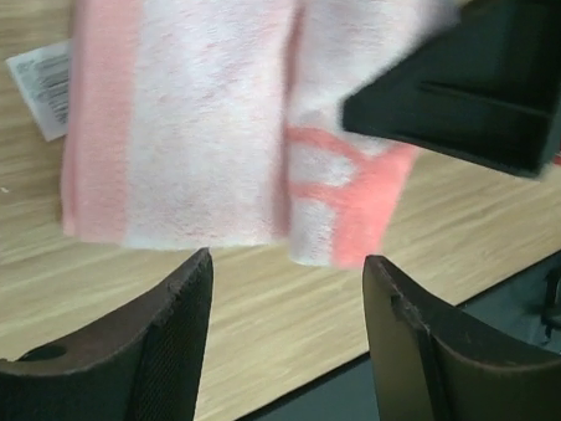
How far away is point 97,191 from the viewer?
0.601 feet

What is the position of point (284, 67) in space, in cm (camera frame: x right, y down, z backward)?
(0.2, -5.7, -19.4)

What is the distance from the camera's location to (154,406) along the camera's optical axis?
0.09 m

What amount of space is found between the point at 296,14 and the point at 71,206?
0.11m

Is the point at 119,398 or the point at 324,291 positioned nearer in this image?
the point at 119,398

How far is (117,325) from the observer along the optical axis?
9.0 cm

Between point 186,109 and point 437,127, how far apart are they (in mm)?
96

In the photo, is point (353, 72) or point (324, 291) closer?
point (353, 72)

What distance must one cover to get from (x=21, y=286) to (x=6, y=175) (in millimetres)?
44

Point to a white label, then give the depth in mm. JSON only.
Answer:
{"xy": [41, 91], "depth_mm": 175}

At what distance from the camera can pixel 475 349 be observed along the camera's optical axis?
0.07 m

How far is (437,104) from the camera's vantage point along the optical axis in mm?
181

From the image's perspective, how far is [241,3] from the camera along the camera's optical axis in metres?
0.18

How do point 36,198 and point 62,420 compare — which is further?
point 36,198

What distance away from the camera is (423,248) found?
30.3 centimetres

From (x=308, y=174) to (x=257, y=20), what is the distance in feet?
0.20

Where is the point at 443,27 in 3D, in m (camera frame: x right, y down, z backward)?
(0.061, -0.069, -0.179)

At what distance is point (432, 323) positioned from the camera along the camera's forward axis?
8.9 cm

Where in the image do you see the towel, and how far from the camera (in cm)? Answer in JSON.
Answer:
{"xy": [184, 116], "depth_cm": 18.4}
